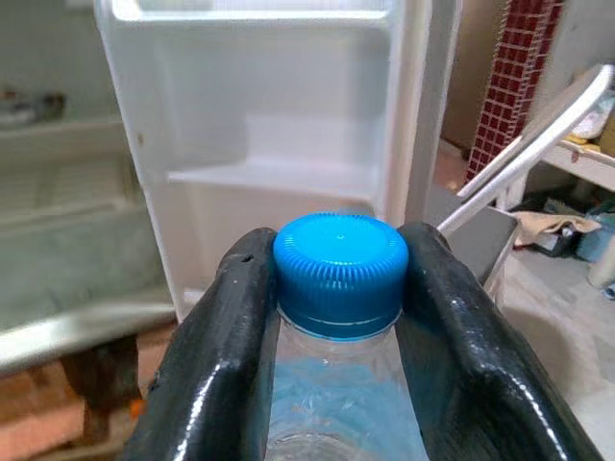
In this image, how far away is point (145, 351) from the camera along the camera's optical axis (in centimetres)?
84.4

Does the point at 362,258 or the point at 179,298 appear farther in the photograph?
the point at 179,298

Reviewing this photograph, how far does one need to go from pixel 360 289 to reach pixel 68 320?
957 millimetres

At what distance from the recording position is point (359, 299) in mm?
76

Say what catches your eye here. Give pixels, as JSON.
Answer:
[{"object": "water bottle", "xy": [331, 385]}]

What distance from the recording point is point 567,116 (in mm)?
480

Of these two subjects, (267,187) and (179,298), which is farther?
(179,298)

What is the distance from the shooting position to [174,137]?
0.585m

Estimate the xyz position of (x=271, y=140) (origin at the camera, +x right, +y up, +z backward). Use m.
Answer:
(-0.050, 0.121, -0.554)

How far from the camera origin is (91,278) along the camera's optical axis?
846 mm

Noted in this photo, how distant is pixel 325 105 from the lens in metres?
0.507

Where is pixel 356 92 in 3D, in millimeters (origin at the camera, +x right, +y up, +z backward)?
(63, 167, -487)

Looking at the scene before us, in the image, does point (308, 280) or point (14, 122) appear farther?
point (14, 122)

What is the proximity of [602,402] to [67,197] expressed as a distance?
1.330 m

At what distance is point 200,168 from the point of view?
573 millimetres

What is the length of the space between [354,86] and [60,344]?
2.543ft

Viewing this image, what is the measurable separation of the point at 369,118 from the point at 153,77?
298 mm

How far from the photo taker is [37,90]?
0.859m
